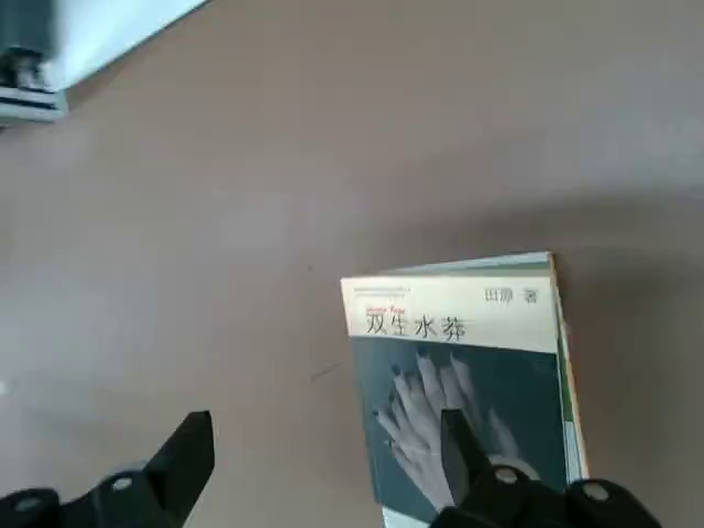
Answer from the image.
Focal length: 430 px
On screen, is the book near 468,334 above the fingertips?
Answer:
yes
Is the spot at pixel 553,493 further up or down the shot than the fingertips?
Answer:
down
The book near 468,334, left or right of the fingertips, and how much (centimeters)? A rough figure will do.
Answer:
right by 9 centimeters
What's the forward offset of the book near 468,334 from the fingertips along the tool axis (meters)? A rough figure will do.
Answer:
0.14 meters
